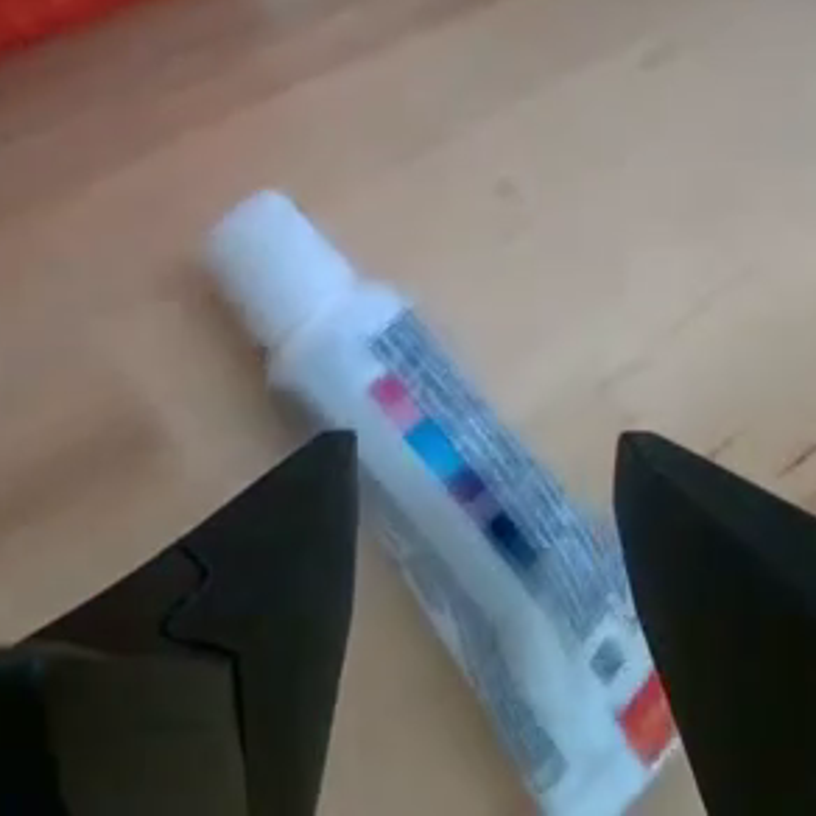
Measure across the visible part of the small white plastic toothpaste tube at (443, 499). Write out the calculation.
True span ≈ 2.4 cm
Opposite edges: (383, 537), (527, 447)
Span in pixels = √((527 − 383)² + (537 − 447)²) = 170 px
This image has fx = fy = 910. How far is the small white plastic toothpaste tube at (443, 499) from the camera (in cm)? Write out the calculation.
Distance = focal length × true span / span in pixels = 910 × 2.4 / 170 = 12.8 cm
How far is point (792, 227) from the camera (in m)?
0.18
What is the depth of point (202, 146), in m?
0.15
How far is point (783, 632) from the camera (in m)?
0.07
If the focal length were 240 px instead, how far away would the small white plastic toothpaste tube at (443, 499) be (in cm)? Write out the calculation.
Distance = focal length × true span / span in pixels = 240 × 2.4 / 170 = 3.4 cm
